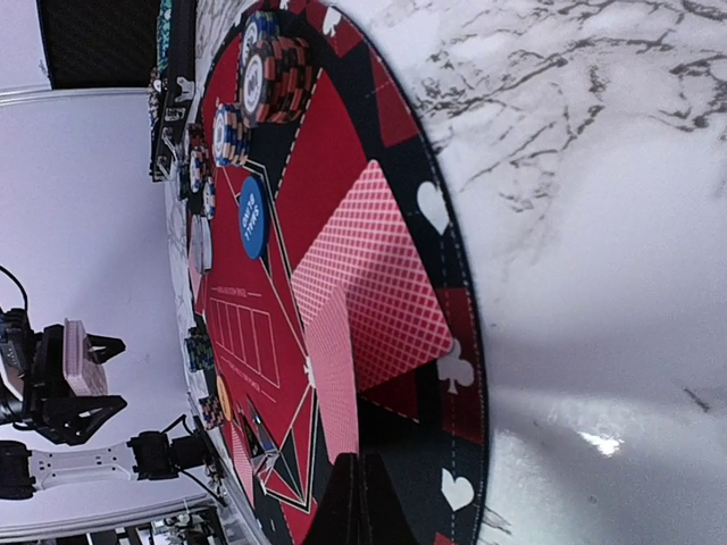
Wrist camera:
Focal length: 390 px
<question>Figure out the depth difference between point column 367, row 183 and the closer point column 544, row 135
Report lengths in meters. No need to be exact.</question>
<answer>My estimate is 0.05 m.</answer>
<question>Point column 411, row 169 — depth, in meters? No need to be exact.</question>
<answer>Somewhere near 0.11 m.</answer>
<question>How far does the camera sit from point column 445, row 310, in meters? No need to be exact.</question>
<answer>0.10 m.</answer>
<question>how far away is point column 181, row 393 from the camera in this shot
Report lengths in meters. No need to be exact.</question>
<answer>I'd estimate 0.83 m.</answer>
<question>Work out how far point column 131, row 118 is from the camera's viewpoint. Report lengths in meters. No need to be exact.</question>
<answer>Roughly 0.76 m.</answer>
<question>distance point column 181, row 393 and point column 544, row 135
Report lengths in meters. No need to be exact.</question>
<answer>About 0.94 m.</answer>
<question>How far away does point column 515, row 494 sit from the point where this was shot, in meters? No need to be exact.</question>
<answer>Close to 0.09 m.</answer>
